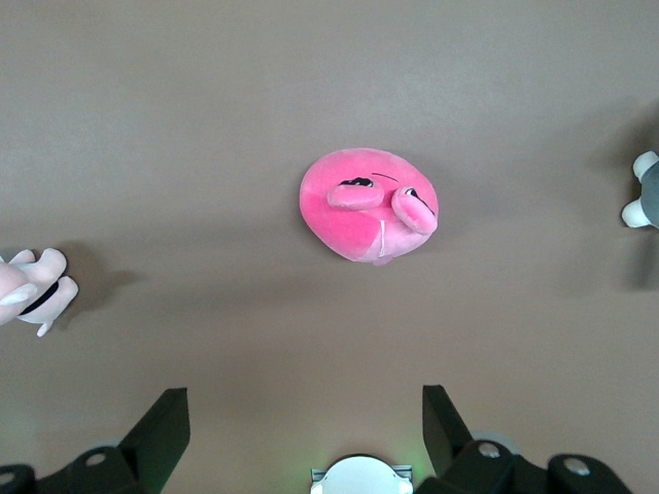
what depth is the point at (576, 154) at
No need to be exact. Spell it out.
fifty-nine centimetres
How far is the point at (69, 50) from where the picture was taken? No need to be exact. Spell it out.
fifty-eight centimetres
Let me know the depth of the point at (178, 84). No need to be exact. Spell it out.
fifty-nine centimetres
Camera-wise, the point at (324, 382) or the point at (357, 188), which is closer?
the point at (357, 188)
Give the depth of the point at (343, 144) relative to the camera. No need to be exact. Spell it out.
sixty centimetres
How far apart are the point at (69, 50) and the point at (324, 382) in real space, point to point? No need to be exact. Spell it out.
sixty-six centimetres
